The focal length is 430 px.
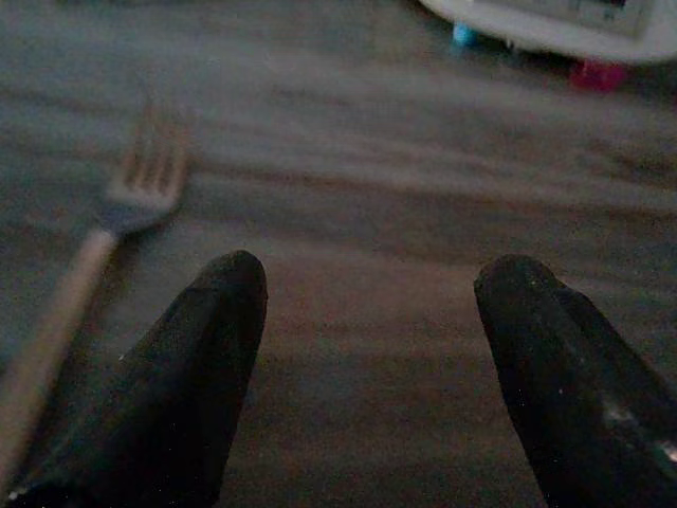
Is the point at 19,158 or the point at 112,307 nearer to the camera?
the point at 112,307

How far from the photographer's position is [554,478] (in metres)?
0.07

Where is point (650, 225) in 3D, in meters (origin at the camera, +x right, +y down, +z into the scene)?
(0.137, -0.010, 0.187)

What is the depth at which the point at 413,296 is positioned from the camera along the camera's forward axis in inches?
5.51

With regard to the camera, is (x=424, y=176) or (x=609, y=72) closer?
(x=424, y=176)

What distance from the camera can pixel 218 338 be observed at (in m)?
0.07

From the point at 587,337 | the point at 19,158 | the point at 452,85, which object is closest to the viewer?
the point at 587,337

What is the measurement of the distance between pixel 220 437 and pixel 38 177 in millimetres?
135

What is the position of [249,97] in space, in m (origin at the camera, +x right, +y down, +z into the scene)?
(-0.045, -0.076, 0.216)

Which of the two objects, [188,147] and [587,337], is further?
[188,147]

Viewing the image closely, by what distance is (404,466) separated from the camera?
10.1 cm

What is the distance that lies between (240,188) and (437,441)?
110mm

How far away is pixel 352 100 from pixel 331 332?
14.7 cm

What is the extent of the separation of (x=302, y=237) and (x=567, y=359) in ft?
0.33

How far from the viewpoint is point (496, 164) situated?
0.669 ft

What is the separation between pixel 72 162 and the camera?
0.532ft

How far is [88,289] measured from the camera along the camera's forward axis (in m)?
0.12

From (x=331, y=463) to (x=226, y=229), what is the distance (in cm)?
8.4

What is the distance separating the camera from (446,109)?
0.785 feet

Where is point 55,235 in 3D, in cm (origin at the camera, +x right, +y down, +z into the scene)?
(-9.0, -0.4, 13.6)

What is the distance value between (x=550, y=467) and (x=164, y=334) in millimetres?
64

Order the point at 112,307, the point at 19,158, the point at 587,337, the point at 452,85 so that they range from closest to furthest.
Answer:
the point at 587,337, the point at 112,307, the point at 19,158, the point at 452,85

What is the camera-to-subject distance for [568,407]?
0.207 ft
